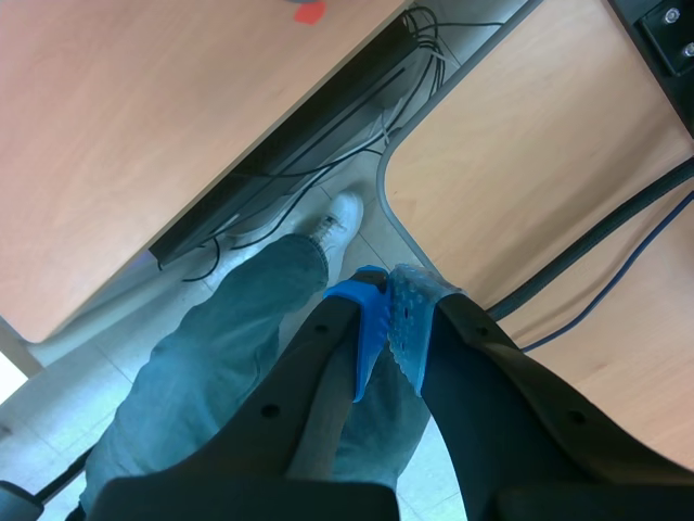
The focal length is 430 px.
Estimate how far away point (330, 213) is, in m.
1.103
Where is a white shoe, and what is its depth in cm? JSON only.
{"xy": [336, 230], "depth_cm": 109.1}
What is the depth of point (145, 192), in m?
0.439
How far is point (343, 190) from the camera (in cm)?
112.2
